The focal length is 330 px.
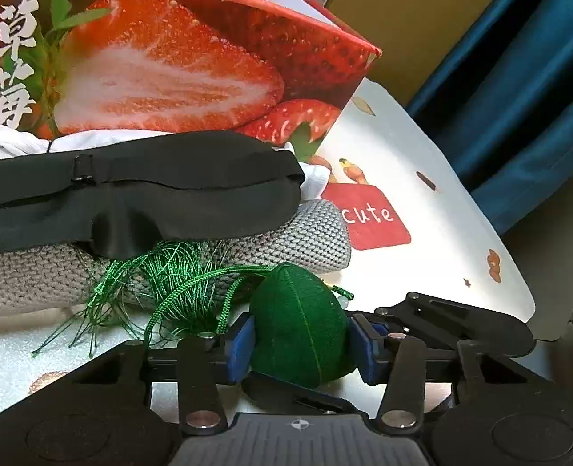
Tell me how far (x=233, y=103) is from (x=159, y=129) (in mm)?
54

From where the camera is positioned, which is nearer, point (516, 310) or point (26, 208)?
point (26, 208)

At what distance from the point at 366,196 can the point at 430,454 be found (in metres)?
0.30

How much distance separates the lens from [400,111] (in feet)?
1.87

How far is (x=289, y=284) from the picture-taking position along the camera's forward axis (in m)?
0.14

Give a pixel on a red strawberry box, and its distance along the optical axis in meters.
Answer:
[165, 62], 0.170 meters

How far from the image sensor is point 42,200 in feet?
0.42

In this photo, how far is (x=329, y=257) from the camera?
205 mm

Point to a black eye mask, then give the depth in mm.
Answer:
(151,195), 157 mm

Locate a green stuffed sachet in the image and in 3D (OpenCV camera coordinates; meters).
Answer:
[302, 333], at (0.006, 0.040, 0.129)

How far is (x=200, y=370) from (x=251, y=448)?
3.1cm

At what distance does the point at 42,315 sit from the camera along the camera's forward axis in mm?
133

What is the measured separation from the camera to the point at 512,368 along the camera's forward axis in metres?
0.07

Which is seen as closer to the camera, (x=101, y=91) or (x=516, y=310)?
(x=101, y=91)

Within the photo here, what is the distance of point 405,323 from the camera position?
0.560ft

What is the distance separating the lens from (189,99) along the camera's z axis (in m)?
0.20

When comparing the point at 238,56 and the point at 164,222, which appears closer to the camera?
the point at 164,222

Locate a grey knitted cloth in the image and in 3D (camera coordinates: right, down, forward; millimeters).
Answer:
[307, 235], at (12, 2, 195)

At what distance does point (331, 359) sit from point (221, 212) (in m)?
0.09

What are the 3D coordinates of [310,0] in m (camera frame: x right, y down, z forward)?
(0.022, -0.245, 0.289)

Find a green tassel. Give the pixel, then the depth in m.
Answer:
[165,280], 0.147 m

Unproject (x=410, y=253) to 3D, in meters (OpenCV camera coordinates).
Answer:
(0.119, 0.020, 0.306)
